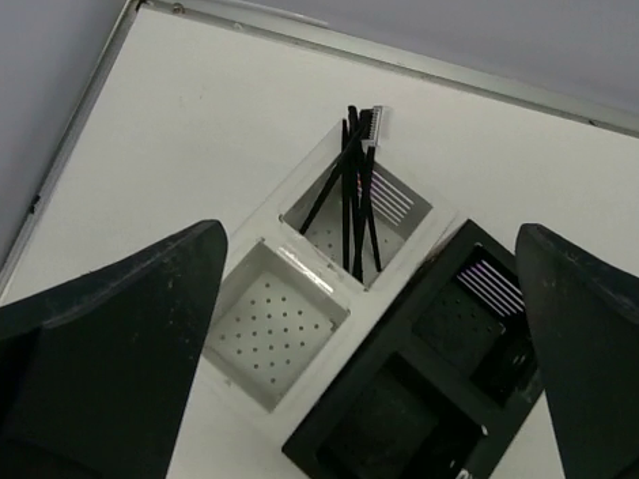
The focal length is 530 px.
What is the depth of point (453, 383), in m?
0.330
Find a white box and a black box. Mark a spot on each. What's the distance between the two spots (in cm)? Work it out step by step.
White box: pixel (267, 245), depth ≈ 34.1 cm
Black box: pixel (423, 381), depth ≈ 35.3 cm
Offset across the image ≈ 13.7 cm
Depth offset = 35.3 - 34.1 = 1.2 cm
Total distance = √(offset across the image² + depth offset²) = √(13.7² + 1.2²) = 13.8 cm
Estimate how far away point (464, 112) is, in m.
0.554
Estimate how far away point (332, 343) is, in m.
0.327
